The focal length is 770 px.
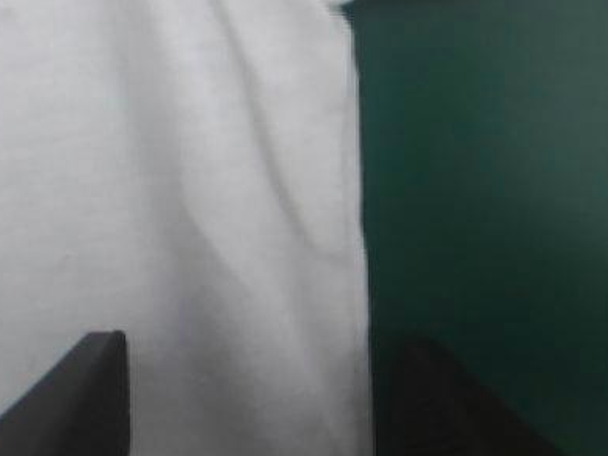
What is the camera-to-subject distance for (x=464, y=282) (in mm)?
120

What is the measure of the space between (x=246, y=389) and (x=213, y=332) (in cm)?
1.1

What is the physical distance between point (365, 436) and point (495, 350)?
0.03 metres

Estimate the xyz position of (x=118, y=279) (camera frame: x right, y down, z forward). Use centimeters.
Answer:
(-3.1, 0.9, 12.7)

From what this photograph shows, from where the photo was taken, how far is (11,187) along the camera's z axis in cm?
12.5

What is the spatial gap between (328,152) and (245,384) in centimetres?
4.1

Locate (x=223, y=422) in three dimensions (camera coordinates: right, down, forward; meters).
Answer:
(-0.014, 0.032, 0.130)

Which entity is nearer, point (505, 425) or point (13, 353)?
point (505, 425)

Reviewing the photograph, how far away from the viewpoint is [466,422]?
94 millimetres

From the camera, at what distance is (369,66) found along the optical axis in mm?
113

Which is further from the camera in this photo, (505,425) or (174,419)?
(174,419)

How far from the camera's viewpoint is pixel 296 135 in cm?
11.5

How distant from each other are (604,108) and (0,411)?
0.11 m

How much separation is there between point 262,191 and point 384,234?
0.065 feet

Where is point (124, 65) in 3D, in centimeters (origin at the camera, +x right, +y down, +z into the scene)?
(-2.8, -2.5, 11.7)

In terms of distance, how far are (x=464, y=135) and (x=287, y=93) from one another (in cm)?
2.7

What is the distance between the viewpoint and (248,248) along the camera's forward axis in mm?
120

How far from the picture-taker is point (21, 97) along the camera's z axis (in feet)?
0.40

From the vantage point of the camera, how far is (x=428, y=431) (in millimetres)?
103

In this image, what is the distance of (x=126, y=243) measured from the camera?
0.411 feet
